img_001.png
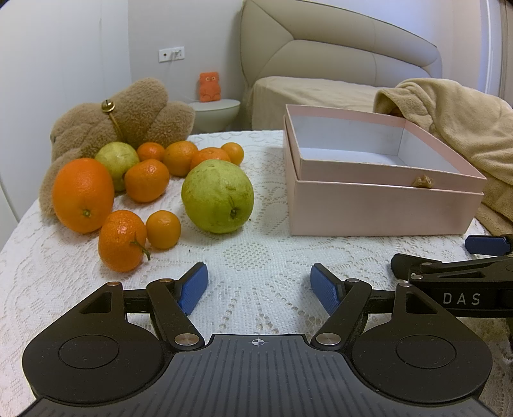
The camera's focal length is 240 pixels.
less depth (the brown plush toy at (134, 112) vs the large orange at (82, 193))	large orange
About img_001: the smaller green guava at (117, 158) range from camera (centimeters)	22.9
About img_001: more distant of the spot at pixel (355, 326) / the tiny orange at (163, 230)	tiny orange at (163, 230)
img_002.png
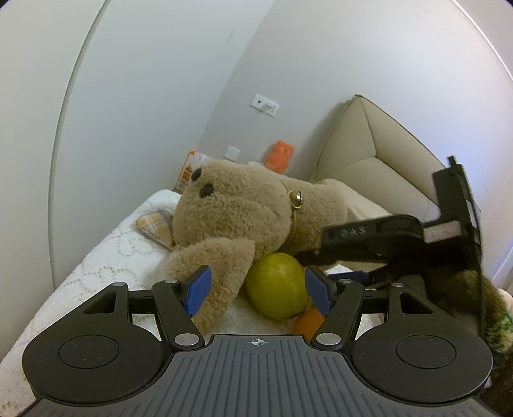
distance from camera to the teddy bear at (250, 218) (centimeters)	20.3
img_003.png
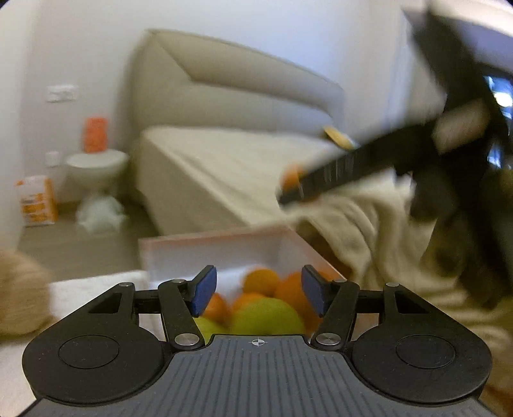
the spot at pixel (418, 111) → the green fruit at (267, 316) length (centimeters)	334.5
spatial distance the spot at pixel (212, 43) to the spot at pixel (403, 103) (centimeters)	251.1
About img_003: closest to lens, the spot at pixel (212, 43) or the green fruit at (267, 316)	green fruit at (267, 316)
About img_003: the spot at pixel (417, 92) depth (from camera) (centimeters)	232.6
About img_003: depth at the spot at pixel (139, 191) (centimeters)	120.7
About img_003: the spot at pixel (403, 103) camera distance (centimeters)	240.1
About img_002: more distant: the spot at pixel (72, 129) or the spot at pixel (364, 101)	spot at pixel (364, 101)
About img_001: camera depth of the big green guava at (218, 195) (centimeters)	16.8
